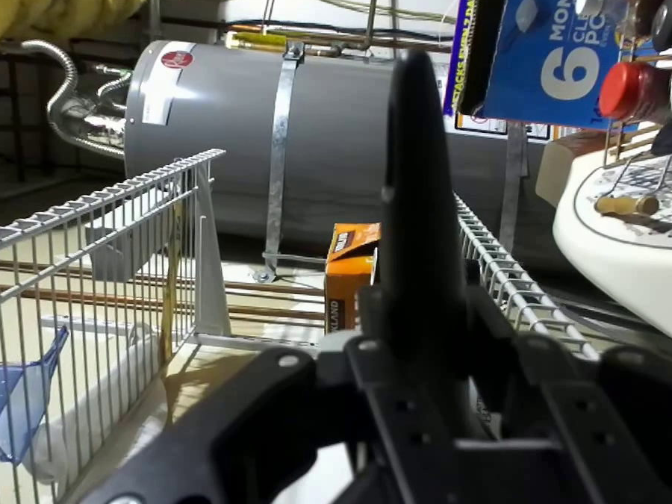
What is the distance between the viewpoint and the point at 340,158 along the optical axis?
122.5cm

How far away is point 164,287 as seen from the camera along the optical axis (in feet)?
2.57

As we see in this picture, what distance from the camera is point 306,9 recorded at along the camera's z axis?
2106mm

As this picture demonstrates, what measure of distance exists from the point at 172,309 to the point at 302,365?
2.453ft

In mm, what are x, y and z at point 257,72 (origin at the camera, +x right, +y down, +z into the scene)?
(-182, -412, 1260)

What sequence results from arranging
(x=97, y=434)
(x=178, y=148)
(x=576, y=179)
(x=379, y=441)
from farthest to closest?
(x=178, y=148), (x=576, y=179), (x=97, y=434), (x=379, y=441)

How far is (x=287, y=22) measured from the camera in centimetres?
211.7

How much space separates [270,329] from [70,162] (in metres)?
1.57

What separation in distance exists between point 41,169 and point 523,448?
234.4cm

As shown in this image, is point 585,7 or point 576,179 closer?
point 585,7

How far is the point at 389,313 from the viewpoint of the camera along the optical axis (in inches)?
5.86

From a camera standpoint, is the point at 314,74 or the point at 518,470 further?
the point at 314,74

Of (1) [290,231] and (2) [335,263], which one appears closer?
(2) [335,263]

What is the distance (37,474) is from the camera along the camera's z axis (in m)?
0.48

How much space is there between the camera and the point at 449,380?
0.15 m

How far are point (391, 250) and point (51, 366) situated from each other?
0.46 metres

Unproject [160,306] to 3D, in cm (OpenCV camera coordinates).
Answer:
(-25.3, 7.9, 78.5)

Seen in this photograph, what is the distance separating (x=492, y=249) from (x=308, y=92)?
85.0cm

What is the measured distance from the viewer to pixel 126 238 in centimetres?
63.1

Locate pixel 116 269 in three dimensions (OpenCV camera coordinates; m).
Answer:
(-0.254, 0.020, 0.630)

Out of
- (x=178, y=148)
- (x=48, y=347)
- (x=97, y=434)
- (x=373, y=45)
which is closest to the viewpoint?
(x=48, y=347)

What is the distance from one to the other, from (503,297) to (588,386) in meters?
0.32

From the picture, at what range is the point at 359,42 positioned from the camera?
6.842 feet
